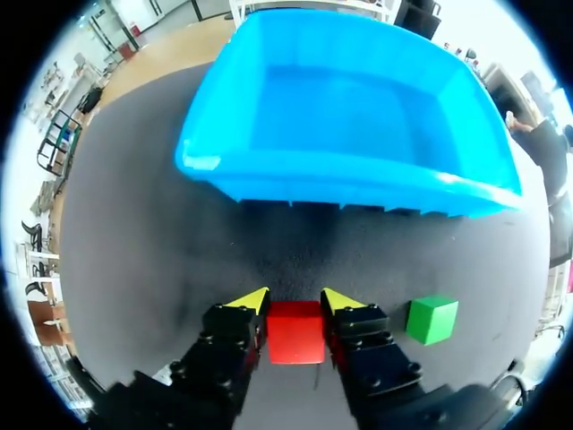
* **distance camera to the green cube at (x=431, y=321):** 8.6cm.
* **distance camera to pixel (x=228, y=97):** 8.5cm.
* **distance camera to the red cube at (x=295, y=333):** 8.4cm.
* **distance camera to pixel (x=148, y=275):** 12.2cm.
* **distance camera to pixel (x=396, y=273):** 12.0cm.
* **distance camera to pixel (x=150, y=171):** 13.8cm.
